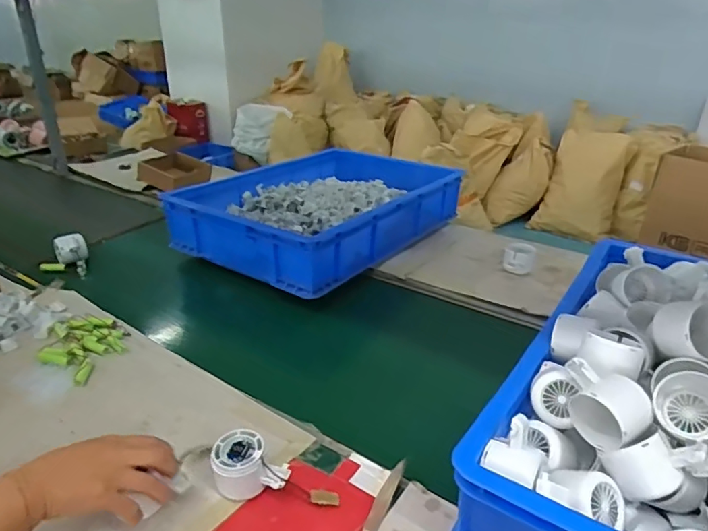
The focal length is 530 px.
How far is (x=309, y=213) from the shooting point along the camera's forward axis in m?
1.12

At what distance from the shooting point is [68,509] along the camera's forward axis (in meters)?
0.49

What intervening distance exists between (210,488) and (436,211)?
825 millimetres

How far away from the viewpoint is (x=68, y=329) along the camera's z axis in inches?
33.06

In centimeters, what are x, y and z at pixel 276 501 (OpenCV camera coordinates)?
(-8.1, 24.9, 55.6)

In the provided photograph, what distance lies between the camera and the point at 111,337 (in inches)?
31.97

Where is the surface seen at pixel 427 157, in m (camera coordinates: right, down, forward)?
(0.407, -0.597, 2.904)

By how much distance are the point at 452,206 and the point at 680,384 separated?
0.83m

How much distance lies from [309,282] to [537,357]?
42.4 centimetres

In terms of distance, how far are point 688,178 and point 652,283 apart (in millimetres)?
2161

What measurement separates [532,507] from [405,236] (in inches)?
29.40

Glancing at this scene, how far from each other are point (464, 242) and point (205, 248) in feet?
1.81

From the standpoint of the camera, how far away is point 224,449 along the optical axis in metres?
0.57

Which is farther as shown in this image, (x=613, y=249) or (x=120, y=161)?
(x=120, y=161)

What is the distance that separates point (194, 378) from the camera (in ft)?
2.36

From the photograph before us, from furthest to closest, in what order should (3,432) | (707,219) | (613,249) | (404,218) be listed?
1. (707,219)
2. (404,218)
3. (613,249)
4. (3,432)

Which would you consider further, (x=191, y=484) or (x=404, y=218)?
(x=404, y=218)

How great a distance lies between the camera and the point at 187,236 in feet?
3.46

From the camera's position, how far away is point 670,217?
255.2 centimetres

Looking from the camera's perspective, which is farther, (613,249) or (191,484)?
(613,249)

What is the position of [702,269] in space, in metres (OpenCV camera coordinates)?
(0.469, 0.006, 0.709)

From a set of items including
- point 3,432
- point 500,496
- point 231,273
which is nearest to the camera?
point 500,496

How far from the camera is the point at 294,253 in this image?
2.924ft
